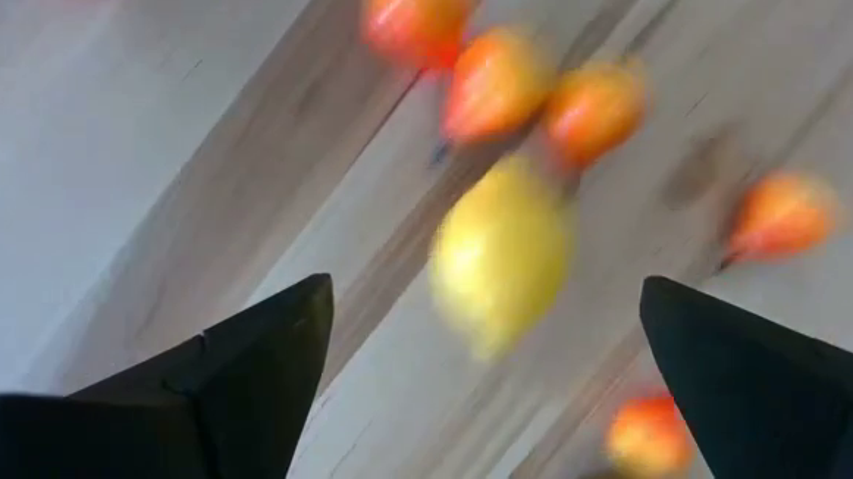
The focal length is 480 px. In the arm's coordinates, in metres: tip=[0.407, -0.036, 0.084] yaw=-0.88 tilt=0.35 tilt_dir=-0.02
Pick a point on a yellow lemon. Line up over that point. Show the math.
Yellow lemon: at (501, 250)
Spot straight below the gripper: (443, 267)
Offset right in the picture ≈ 0.016 m
Offset up in the picture ≈ 0.006 m
Picture right, in the arm's axes = (cos(yaw), sin(yaw)) = (cos(-0.88), sin(-0.88)) = (0.637, -0.771)
Picture up, in the arm's axes = (-sin(yaw), cos(yaw)) = (0.771, 0.637)
Move = offset right · picture right + offset up · picture up = 0.016 · (0.637, -0.771) + 0.006 · (0.771, 0.637) = (0.015, -0.009) m
Goal = tip + move = (0.407, -0.036) + (0.015, -0.009) = (0.422, -0.045) m
Distance to move = √(0.015² + (-0.009)²) = 0.017 m
Already lined up (within 0.02 m)? 0.017 < 0.02, so yes
